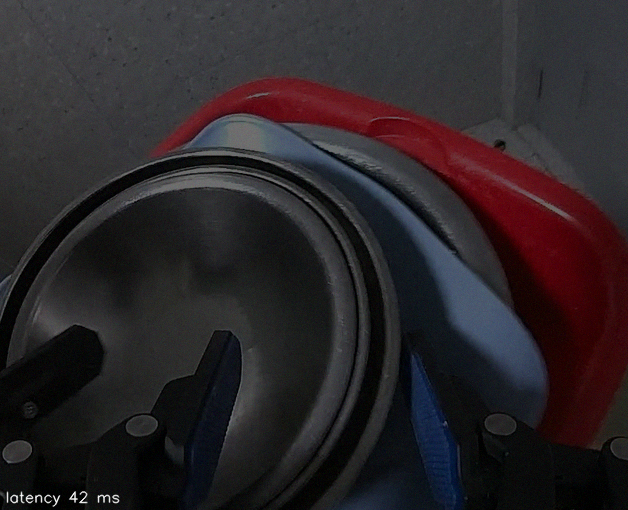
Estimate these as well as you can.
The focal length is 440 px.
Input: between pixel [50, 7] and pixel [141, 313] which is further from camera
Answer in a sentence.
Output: Pixel [50, 7] is further away.
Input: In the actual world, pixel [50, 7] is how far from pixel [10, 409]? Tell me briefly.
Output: ~94.9 cm
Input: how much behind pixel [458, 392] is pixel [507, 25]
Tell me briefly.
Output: Close to 92.9 cm.
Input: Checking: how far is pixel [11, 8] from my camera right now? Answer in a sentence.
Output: That's 64.5 cm.
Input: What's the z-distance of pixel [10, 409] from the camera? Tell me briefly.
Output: Estimated at 9.9 cm.
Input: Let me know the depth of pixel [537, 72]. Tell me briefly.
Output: Roughly 109.7 cm.
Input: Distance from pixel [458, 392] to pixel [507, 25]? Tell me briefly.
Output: 126.5 cm
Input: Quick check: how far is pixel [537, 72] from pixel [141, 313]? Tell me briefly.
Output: Estimated: 132.2 cm.
